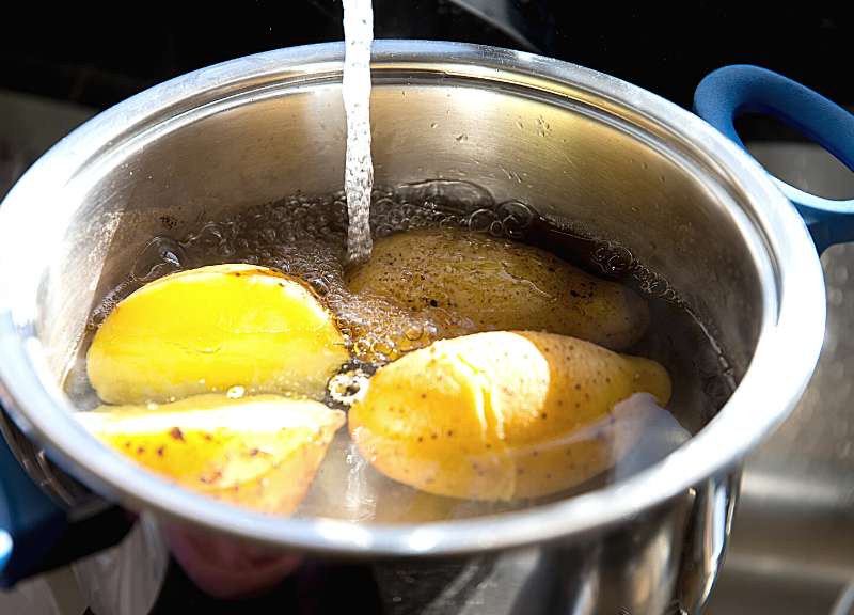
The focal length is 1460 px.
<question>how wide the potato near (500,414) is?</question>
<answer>4.6 centimetres.</answer>
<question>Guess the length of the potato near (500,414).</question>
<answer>9.0 centimetres.</answer>
